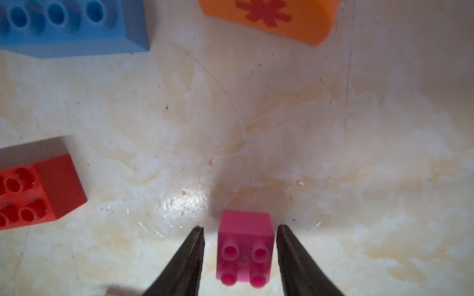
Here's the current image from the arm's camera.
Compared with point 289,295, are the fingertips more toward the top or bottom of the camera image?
The fingertips are closer to the top edge than point 289,295.

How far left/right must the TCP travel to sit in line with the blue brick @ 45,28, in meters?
Best guess: 0.092 m to the left.

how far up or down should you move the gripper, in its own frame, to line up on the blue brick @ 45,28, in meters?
Go 0.099 m up.

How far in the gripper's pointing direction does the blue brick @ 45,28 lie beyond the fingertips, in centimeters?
Approx. 2.9 cm.

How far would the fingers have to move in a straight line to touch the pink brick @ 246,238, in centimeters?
About 0.4 cm.

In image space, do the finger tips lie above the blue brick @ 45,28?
No.

